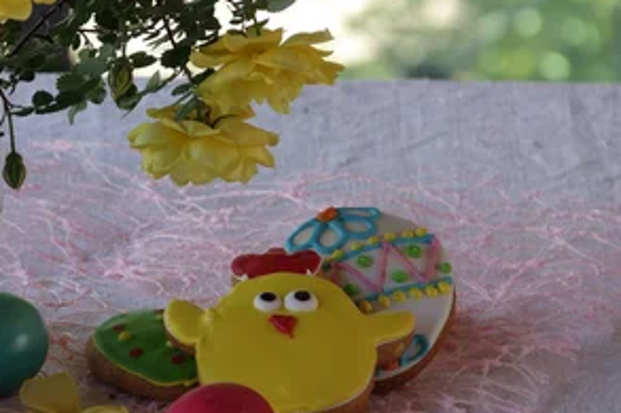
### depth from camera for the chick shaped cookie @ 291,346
The depth of the chick shaped cookie @ 291,346 is 1.144 meters.

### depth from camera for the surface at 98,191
The depth of the surface at 98,191 is 1.456 meters.

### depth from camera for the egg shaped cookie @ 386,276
The depth of the egg shaped cookie @ 386,276 is 1.209 meters.

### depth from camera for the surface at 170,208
The depth of the surface at 170,208 is 1.430 meters.

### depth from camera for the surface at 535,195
The depth of the surface at 535,195 is 1.454 meters.

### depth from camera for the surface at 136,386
The depth of the surface at 136,386 is 1.173 meters.

